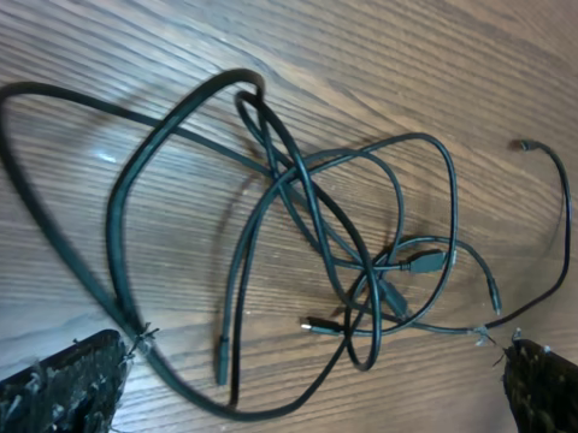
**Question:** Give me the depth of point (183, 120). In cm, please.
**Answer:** About 22.0 centimetres

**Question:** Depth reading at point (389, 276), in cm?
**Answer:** About 31.5 centimetres

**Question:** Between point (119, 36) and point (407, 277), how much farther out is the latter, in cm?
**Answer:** About 12.6 centimetres

